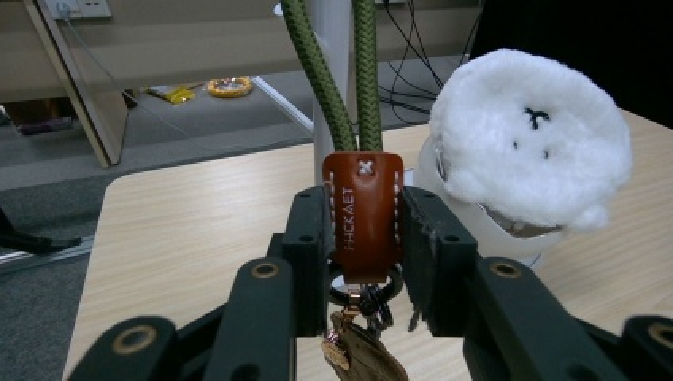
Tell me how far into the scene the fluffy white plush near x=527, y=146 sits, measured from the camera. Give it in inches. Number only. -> 10.1
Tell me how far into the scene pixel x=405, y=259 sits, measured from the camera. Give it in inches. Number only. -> 3.7
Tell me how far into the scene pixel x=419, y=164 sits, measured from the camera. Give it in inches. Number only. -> 11.7
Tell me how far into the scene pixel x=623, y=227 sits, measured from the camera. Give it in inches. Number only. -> 14.1
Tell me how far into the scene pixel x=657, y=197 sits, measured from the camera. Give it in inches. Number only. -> 15.7
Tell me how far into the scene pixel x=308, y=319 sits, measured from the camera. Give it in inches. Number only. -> 3.0
